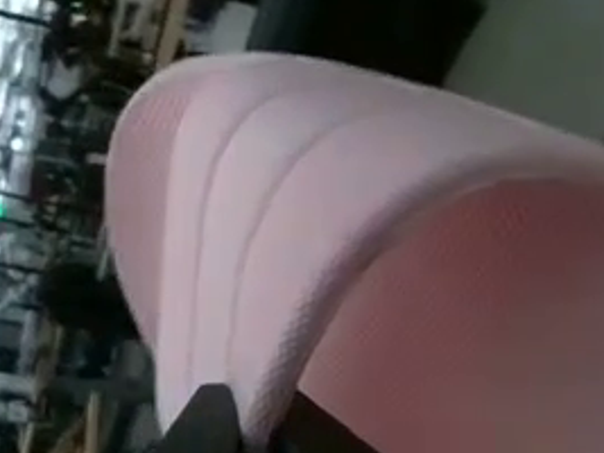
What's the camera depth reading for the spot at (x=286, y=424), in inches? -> approx. 3.4 inches
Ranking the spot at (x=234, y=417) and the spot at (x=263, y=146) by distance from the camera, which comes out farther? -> the spot at (x=263, y=146)
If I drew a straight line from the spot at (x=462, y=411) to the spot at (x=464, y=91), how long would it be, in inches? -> approx. 83.3 inches
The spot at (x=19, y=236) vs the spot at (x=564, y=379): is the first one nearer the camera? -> no
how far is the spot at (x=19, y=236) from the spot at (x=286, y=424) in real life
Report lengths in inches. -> approx. 192.9 inches
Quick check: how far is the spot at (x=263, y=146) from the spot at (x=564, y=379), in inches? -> approx. 2.8 inches
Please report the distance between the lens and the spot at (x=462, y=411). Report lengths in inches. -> approx. 5.8 inches
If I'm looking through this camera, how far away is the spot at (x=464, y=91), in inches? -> approx. 86.0 inches
